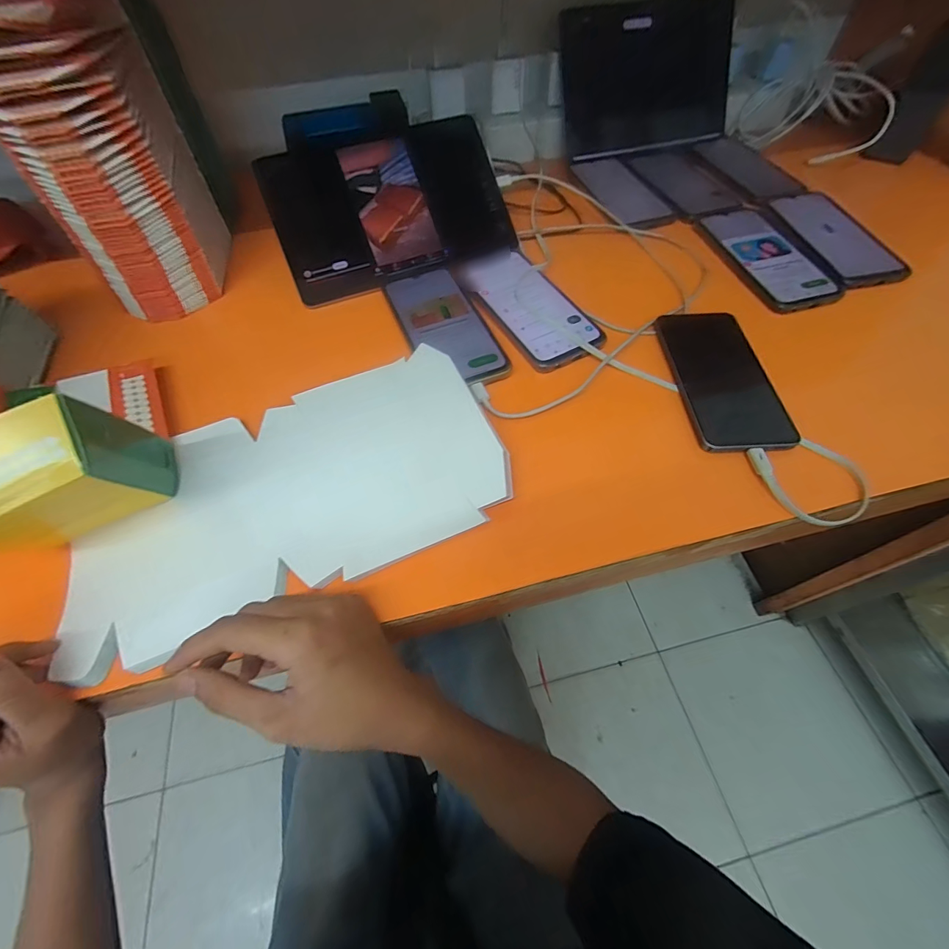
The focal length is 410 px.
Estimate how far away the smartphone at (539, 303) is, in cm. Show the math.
Opposite edges: (478, 259), (578, 358)
Real size across the line of sight ≈ 14.5 cm
Size in pixels = √((578 - 478)² + (358 - 259)²) = 141 px
Depth = focal length × real size / size in pixels = 410 × 14.5 / 141 = 42.2 cm
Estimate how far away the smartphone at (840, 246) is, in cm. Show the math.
Opposite edges: (770, 202), (910, 273)
Real size across the line of sight ≈ 18.2 cm
Size in pixels = √((910 - 770)² + (273 - 202)²) = 157 px
Depth = focal length × real size / size in pixels = 410 × 18.2 / 157 = 47.5 cm
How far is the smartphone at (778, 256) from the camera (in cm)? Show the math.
Opposite edges: (718, 214), (818, 306)
Real size across the line of sight ≈ 15.3 cm
Size in pixels = √((818 - 718)² + (306 - 214)²) = 136 px
Depth = focal length × real size / size in pixels = 410 × 15.3 / 136 = 46.1 cm
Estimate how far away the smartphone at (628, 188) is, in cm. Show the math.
Opposite edges: (571, 166), (675, 216)
Real size across the line of sight ≈ 15.6 cm
Size in pixels = √((675 - 571)² + (216 - 166)²) = 115 px
Depth = focal length × real size / size in pixels = 410 × 15.6 / 115 = 55.6 cm
